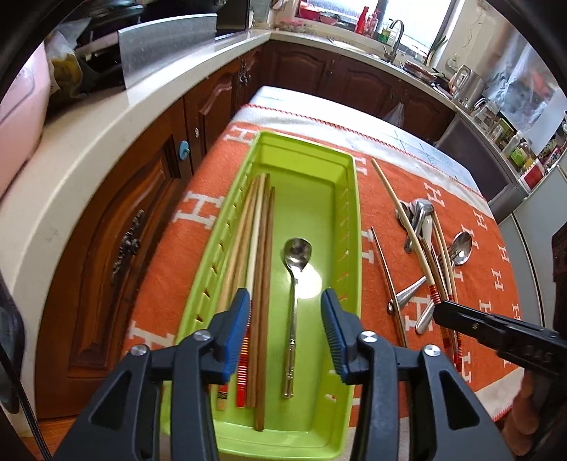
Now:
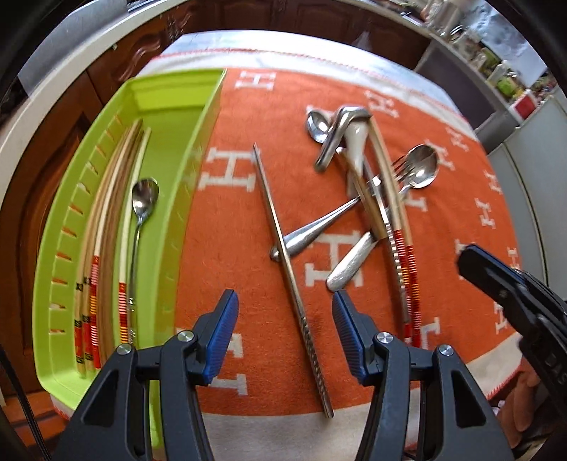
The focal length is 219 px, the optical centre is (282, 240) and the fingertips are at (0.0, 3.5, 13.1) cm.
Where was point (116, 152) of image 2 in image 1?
[249, 199]
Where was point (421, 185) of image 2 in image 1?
[461, 262]
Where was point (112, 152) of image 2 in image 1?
[245, 198]
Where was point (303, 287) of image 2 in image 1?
[404, 331]
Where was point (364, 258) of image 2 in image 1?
[433, 313]
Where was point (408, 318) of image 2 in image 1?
[457, 350]
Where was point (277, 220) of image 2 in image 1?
[392, 286]
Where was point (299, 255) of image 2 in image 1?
[401, 310]
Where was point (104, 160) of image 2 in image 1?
[241, 204]
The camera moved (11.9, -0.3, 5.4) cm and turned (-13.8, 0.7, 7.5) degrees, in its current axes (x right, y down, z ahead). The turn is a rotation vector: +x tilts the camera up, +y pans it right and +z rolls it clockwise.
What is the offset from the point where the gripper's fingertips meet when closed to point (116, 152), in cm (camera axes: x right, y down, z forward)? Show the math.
In image 1: (249, 199)
Lens distortion: too large to triangulate
Estimated depth ~ 15.6 cm
Right of the camera ~ -16.4 cm
Down from the camera ~ -8.7 cm
From the fingertips = (right, down, depth) - fingertips = (-16.4, -8.7, 15.6) - (0.0, 3.5, 13.1) = (-16.4, -12.2, 2.5) cm
Between the fingers? no
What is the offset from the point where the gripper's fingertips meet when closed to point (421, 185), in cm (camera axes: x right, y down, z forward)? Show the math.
In image 1: (461, 262)
Lens distortion: too large to triangulate
Estimated depth ~ 19.3 cm
Right of the camera ~ 14.8 cm
Down from the camera ~ -5.9 cm
From the fingertips = (right, down, depth) - fingertips = (14.8, -5.9, 19.3) - (0.0, 3.5, 13.1) = (14.8, -9.4, 6.2) cm
Between the fingers? no
